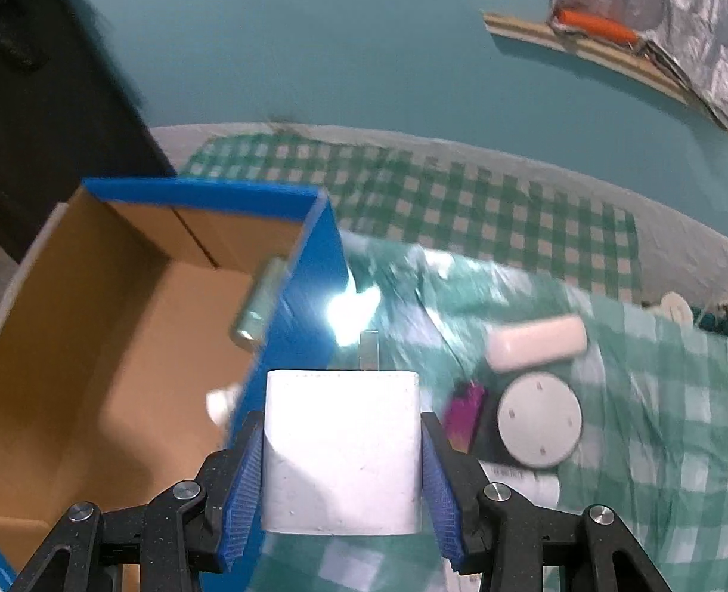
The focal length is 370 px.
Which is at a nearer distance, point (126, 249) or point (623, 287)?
point (126, 249)

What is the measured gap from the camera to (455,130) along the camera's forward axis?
2.376 feet

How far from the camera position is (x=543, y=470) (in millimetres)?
185

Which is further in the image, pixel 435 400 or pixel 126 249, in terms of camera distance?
pixel 126 249

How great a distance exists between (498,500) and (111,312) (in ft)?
1.129

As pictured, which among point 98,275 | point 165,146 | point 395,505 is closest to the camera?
point 395,505

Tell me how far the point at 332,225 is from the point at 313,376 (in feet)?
0.339

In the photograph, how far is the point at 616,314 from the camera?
0.245m

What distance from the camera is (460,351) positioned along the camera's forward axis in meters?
0.247

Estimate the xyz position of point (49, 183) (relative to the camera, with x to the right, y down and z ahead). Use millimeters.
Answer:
(-859, -342, 708)

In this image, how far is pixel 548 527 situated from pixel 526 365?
6.18 inches

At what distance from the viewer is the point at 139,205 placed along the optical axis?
0.783 ft

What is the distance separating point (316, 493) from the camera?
9.8cm

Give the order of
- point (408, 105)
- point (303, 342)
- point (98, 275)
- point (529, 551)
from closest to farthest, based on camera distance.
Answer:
point (529, 551) < point (303, 342) < point (98, 275) < point (408, 105)

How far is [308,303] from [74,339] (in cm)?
23.4

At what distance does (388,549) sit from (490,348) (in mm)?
143

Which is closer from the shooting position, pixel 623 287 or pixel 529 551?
pixel 529 551

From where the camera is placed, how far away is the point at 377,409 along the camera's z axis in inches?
4.30

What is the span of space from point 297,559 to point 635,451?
0.816 feet

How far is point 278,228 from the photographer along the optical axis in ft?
0.705

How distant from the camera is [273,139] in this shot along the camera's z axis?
34.91 inches

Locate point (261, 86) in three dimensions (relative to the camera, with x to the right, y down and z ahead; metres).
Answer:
(-0.236, -0.512, 0.761)

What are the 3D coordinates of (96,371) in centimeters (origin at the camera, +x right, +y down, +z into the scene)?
(-24.6, 6.4, 26.8)
